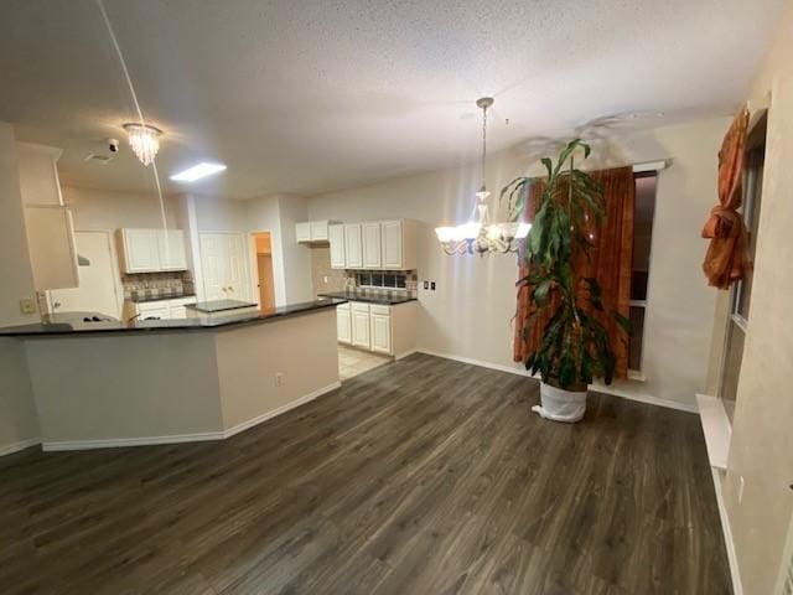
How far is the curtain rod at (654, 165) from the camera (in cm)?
301.8
